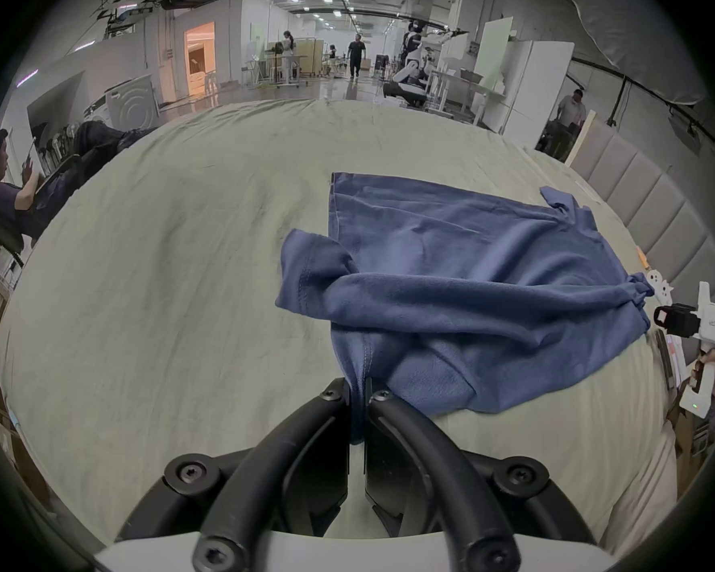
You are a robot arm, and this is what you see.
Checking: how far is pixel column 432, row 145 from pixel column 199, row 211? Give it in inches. ~18.6 in
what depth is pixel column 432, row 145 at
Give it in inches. ~17.1 in
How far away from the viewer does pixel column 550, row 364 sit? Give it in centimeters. ~15.0 cm
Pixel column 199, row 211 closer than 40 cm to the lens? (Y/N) Y
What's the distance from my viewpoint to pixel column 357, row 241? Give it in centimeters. ~20.9 cm
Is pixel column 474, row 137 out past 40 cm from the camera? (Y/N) Y
